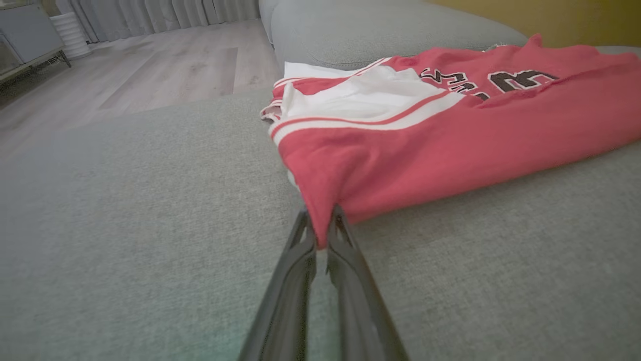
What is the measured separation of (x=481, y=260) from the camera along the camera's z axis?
10.9cm

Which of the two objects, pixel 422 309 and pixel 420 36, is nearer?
pixel 422 309

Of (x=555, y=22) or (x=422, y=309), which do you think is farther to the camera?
(x=555, y=22)

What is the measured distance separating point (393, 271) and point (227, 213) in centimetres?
9.4

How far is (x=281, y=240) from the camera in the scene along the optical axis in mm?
124

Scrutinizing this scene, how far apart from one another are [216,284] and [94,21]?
3852 millimetres

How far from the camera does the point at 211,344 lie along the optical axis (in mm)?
94

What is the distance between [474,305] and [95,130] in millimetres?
368

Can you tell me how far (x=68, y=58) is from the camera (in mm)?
2063

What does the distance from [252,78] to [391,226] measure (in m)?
1.459

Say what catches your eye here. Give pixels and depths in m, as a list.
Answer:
- grey fabric sofa [125,226]: 0.140 m

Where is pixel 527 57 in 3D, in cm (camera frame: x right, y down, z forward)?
(24.4, -15.8, 27.6)

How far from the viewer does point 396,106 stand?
0.543 ft

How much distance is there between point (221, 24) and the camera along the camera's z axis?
2.714 meters

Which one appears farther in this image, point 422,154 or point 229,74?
point 229,74

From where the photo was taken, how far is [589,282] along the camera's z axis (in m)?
0.099

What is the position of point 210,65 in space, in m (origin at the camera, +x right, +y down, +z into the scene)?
(-0.721, -0.824, 1.587)

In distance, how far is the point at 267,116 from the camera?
8.53 inches
